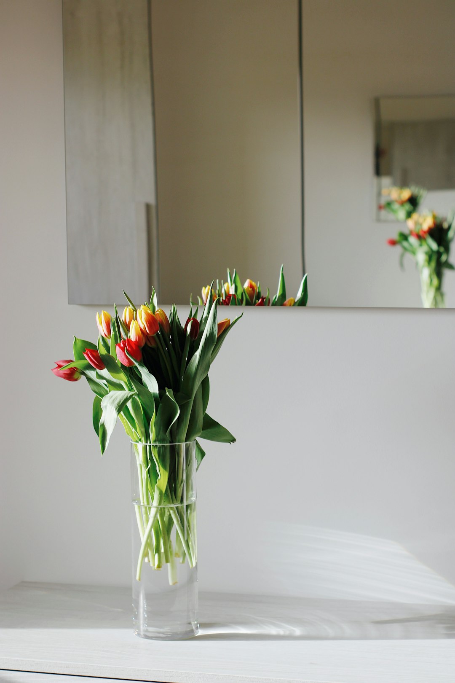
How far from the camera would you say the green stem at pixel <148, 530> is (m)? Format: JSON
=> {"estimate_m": 1.55}
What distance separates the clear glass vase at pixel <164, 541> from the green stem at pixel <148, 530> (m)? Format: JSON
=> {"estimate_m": 0.03}
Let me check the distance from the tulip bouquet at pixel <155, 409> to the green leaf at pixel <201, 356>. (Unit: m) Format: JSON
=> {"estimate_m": 0.11}
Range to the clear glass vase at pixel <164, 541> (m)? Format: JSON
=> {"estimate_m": 1.56}
